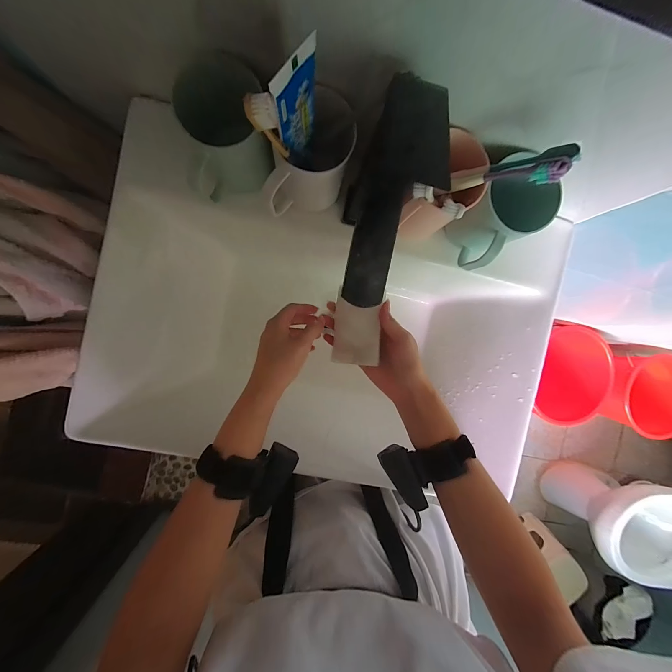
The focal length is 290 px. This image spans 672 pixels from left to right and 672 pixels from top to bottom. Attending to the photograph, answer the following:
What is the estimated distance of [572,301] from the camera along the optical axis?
55.37 inches

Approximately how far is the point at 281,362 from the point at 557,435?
1.729 meters

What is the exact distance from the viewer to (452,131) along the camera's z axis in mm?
283

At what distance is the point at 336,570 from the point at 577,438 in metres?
1.694

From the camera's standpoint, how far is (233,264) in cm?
49.2

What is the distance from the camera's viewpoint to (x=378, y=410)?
49.4cm

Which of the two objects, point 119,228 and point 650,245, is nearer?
point 119,228

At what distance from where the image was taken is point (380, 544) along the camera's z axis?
35.7 centimetres

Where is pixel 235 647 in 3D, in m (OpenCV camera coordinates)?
(-0.075, 0.232, 0.216)

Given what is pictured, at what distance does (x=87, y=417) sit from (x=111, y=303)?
0.149 metres

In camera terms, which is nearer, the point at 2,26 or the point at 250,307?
the point at 2,26

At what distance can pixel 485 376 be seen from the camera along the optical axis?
0.451 m

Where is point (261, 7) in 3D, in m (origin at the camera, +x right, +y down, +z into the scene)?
(-0.054, -0.240, 0.212)

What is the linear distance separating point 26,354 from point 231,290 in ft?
0.972

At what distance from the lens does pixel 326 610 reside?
0.788 feet

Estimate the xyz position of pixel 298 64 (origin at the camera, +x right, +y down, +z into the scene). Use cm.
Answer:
(-2.5, -18.5, 19.8)

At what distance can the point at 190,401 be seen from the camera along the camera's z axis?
506mm

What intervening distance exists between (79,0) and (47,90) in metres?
0.106

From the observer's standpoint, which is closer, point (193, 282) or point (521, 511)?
point (193, 282)

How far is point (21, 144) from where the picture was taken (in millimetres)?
362

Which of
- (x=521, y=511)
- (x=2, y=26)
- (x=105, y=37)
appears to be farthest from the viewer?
(x=521, y=511)

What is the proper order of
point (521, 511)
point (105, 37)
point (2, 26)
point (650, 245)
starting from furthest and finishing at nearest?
point (521, 511) > point (650, 245) > point (105, 37) > point (2, 26)

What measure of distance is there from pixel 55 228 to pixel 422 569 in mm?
651
